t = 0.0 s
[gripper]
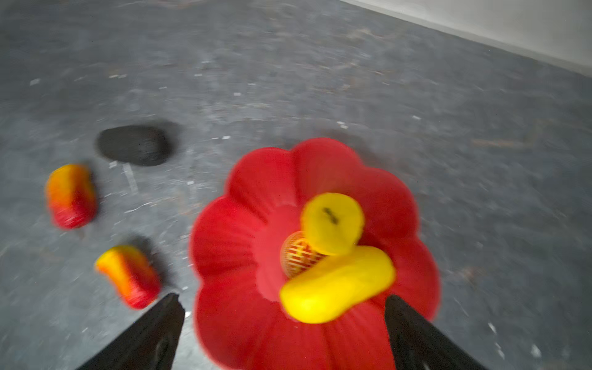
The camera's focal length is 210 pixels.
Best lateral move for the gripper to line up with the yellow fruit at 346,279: right.
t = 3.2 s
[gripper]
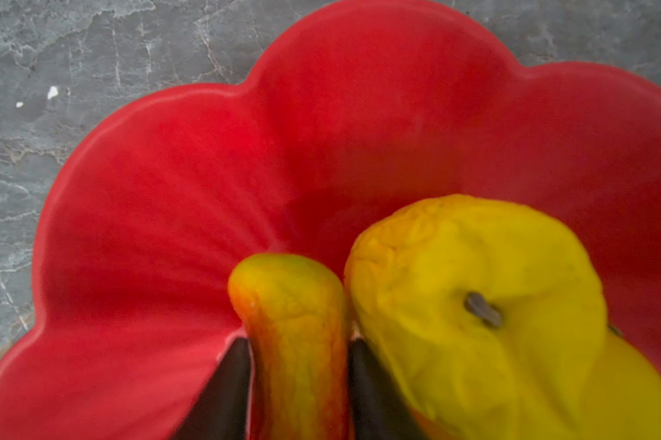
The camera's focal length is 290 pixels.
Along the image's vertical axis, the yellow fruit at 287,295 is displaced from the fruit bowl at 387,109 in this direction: down.
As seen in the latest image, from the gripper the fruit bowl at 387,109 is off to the right.
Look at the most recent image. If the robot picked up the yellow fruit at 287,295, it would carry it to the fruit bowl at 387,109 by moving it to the right in the frame.
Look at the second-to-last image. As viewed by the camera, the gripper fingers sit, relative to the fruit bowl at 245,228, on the right.
